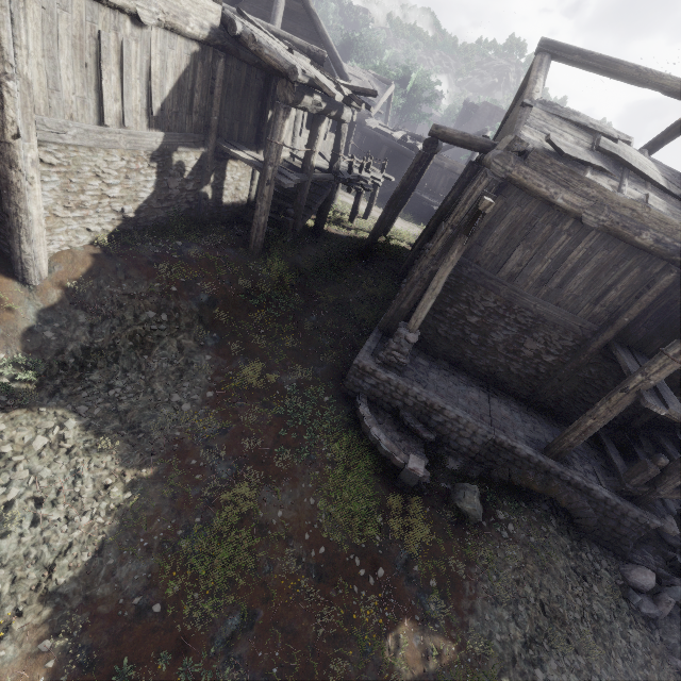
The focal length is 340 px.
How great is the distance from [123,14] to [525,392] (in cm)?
1349

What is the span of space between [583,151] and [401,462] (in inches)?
340

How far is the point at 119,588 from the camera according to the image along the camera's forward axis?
535cm

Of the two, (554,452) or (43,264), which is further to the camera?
(554,452)

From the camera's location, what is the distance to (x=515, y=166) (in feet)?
26.9

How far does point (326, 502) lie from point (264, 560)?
164 centimetres

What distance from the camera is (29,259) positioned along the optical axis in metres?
6.94

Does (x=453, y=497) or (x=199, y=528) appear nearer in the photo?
(x=199, y=528)

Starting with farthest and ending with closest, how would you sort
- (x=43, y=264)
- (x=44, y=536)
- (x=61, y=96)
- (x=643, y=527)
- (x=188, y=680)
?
(x=643, y=527) → (x=43, y=264) → (x=61, y=96) → (x=44, y=536) → (x=188, y=680)

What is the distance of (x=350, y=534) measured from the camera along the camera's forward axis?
7008 millimetres

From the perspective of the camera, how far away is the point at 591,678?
6730 mm

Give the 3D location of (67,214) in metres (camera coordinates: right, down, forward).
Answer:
(-6.00, -2.77, 7.49)

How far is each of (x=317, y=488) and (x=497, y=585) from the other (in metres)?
4.34

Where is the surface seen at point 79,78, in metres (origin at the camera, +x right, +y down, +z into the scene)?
(-5.03, -5.05, 6.56)

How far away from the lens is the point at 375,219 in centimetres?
2212

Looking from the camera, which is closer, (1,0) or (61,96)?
(1,0)

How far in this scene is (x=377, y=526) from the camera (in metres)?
7.15

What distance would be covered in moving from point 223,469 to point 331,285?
309 inches

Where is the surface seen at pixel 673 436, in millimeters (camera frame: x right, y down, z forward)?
(9445, 2735, 9672)

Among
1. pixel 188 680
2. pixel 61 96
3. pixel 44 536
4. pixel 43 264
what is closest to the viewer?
pixel 188 680

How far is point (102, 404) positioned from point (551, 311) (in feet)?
36.9

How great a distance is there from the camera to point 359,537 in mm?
7113

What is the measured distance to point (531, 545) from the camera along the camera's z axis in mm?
8188
